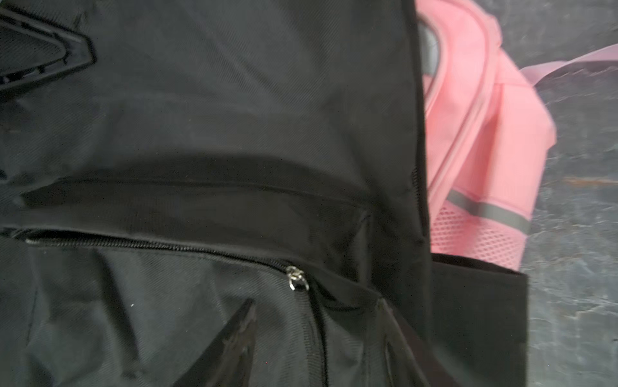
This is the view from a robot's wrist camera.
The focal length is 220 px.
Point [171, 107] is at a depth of 0.15 m.
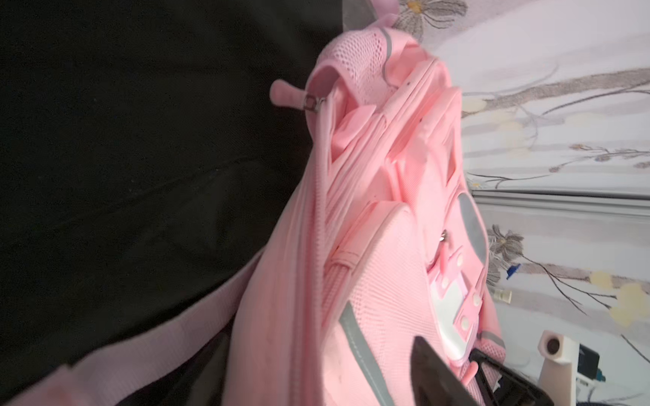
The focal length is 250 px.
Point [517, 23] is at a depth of 0.30 m.
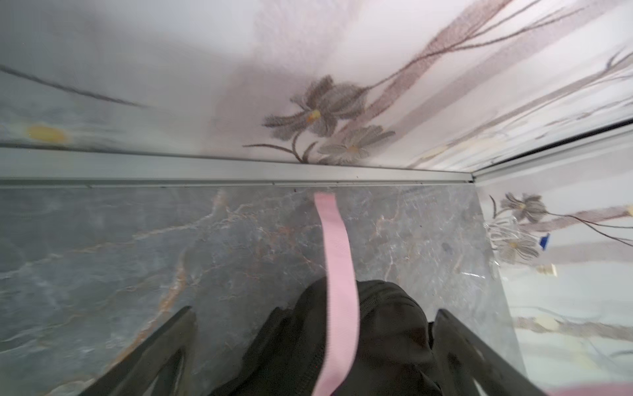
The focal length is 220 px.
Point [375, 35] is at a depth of 0.15 m.
